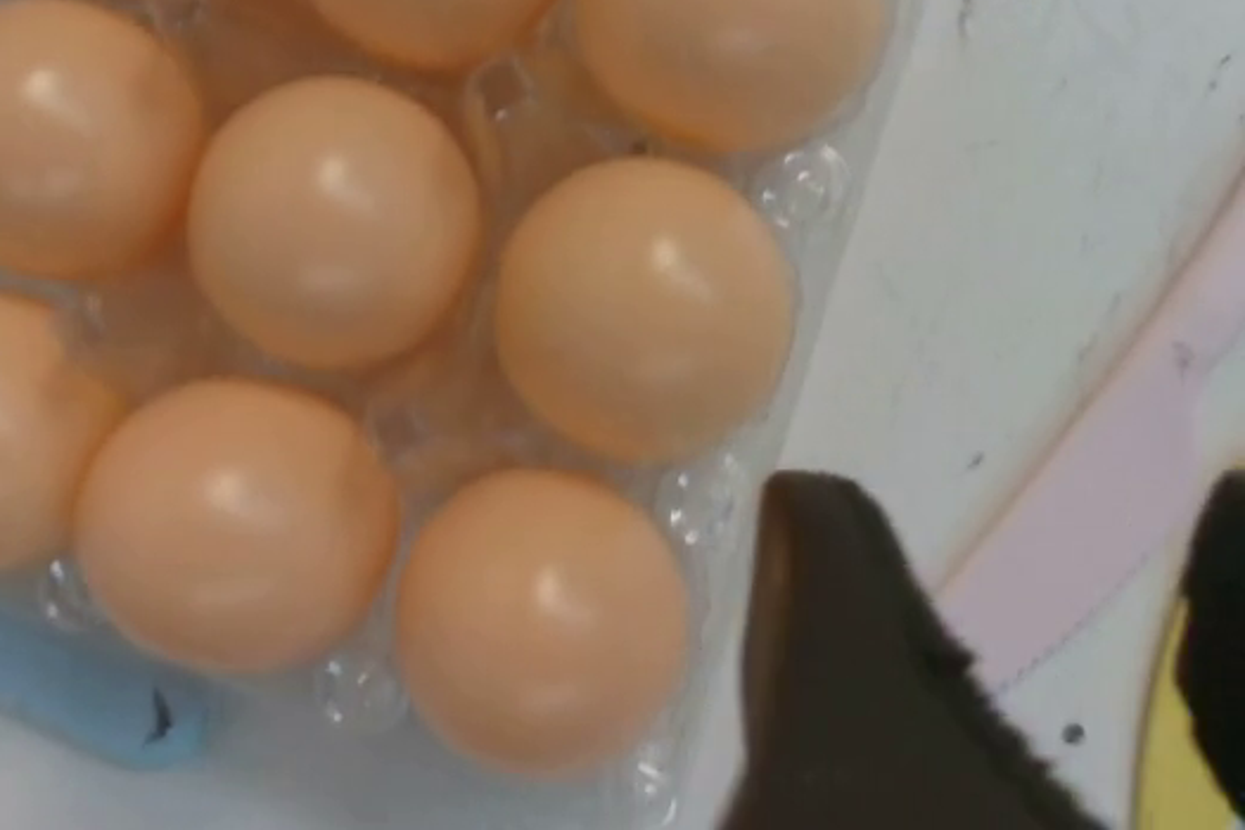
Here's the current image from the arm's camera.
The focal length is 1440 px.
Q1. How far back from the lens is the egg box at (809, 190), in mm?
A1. 247 millimetres from the camera.

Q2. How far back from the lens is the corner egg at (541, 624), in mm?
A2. 198 millimetres from the camera.

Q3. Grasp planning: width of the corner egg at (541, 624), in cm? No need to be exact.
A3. Close to 4 centimetres.

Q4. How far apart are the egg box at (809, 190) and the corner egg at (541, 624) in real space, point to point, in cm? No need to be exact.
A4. My estimate is 9 centimetres.

